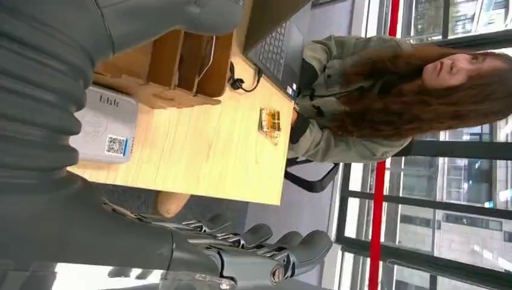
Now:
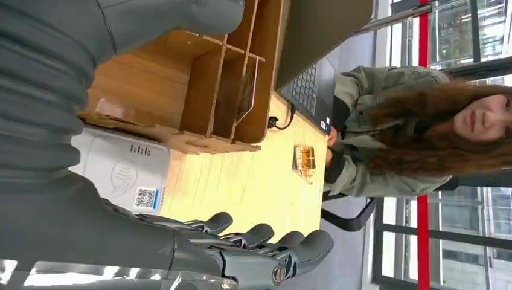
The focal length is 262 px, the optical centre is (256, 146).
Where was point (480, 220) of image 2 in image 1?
[435, 188]
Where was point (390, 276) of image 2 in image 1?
[352, 236]
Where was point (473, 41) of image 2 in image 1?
[443, 18]
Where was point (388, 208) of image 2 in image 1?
[354, 177]
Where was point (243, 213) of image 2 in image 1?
[210, 170]
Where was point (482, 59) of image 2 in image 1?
[450, 36]
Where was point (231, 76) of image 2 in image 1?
[195, 34]
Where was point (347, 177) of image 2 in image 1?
[311, 141]
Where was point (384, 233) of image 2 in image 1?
[350, 199]
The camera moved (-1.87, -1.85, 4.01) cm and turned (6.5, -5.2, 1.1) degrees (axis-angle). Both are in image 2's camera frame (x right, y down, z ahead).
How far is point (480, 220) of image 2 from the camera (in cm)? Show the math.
Same point in image 1: (435, 188)
Lens distortion: small
With the camera's turn undone = (435, 188) rotated by (-6.5, 5.2, -1.1) degrees = (479, 219)
Disparity in x = 479 - 480 = -1 px, too small to triangulate
Estimated depth: about 265.5 cm
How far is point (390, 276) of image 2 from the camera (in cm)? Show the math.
Same point in image 1: (352, 236)
Lens distortion: small
With the camera's turn undone = (352, 236) rotated by (-6.5, 5.2, -1.1) degrees = (388, 273)
Disparity in y = 273 - 276 = -3 px, too small to triangulate
Estimated depth: about 307.8 cm
